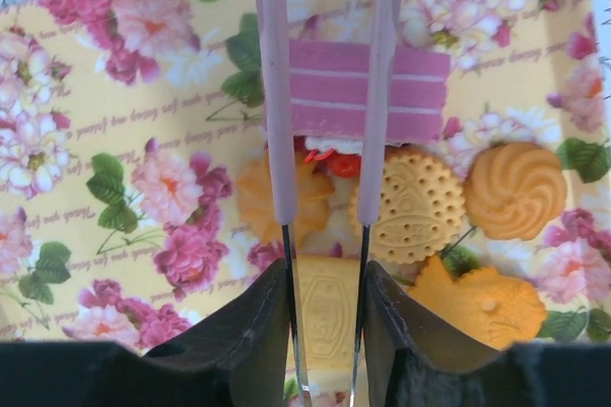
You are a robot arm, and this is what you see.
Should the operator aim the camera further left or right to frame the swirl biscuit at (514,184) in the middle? Right
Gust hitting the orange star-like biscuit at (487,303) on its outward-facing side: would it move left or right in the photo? Left
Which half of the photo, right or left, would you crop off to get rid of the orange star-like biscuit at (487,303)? Right
